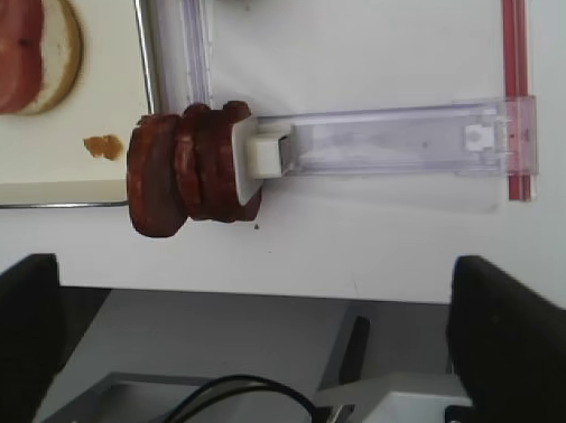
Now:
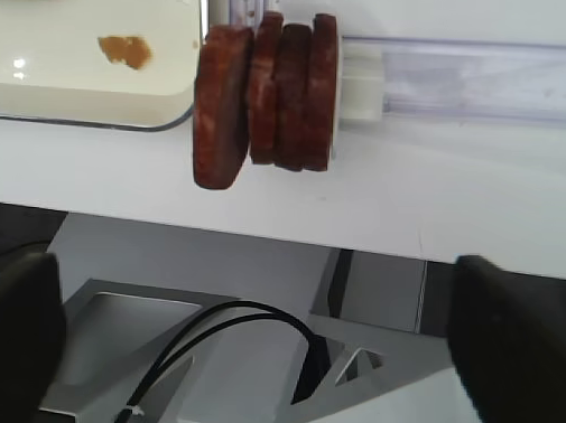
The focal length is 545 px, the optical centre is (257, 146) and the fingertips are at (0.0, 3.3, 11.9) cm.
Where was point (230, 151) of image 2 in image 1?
[165, 206]
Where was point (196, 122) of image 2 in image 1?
[129, 181]
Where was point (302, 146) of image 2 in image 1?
[220, 198]
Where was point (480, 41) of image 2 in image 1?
[364, 110]
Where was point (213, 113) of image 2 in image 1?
[140, 174]
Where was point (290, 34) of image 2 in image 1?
[209, 117]
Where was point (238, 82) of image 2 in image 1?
[165, 153]
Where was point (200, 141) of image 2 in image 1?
[132, 196]
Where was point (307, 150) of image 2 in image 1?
[225, 201]
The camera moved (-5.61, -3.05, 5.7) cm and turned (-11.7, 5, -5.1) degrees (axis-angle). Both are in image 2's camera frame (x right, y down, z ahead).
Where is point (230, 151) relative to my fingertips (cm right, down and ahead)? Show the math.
Match in image 1: (165, 206)
Lens distortion: small
With the camera's turn undone = (165, 206) rotated by (11.7, -5, 5.1) degrees = (115, 84)
Parallax in x = 115 − 230 = -115 px
Pixels from centre = 115 − 257 = -142 px
Depth = (focal length × move right − pixels from centre × move ahead) / parallax = (545 × (-5.61) − (-142) × 5.7) / (-115) = (-3057.45 − (-809.4)) / (-115) = -2248.05 / (-115) = 19.5 cm
Right of the camera = (x − centre x) × depth / focal length = (230 − 257) × 19.5 / 545 = -1.0 cm
Down from the camera = (y − centre y) × depth / focal length = (151 − 146) × 19.5 / 545 = 0.2 cm
From the fingertips = (right, down, depth) − fingertips = (-1.0, 0.2, 19.5) − (0.0, 3.3, 11.9) = (-1.0, -3.1, 7.6) cm
Between the fingers? no
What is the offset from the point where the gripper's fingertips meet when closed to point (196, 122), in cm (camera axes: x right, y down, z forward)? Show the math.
Match in image 1: (129, 181)
Lens distortion: small
With the camera's turn undone = (129, 181) rotated by (11.7, -5, 5.1) degrees = (78, 55)
Parallax in x = 78 − 196 = -118 px
Pixels from centre = 78 − 257 = -179 px
Depth = (focal length × move right − pixels from centre × move ahead) / parallax = (545 × (-5.61) − (-179) × 5.7) / (-118) = (-3057.45 − (-1020.3)) / (-118) = -2037.15 / (-118) = 17.3 cm
Right of the camera = (x − centre x) × depth / focal length = (196 − 257) × 17.3 / 545 = -1.9 cm
Down from the camera = (y − centre y) × depth / focal length = (122 − 146) × 17.3 / 545 = -0.8 cm
From the fingertips = (right, down, depth) − fingertips = (-1.9, -0.8, 17.3) − (0.0, 3.3, 11.9) = (-1.9, -4.1, 5.4) cm
Between the fingers? no
